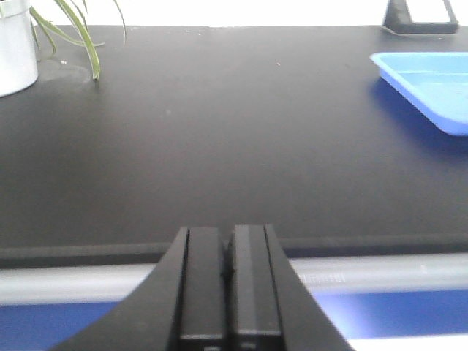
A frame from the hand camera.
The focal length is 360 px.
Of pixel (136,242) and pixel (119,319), pixel (119,319) is higher.
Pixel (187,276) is 14.6 cm above the tabletop.
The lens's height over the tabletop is 22.5 cm.
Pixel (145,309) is 15.6 cm above the tabletop.
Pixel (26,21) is 9.6 cm above the tabletop.
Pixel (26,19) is 9.8 cm above the tabletop.
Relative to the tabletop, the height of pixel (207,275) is 14.6 cm.
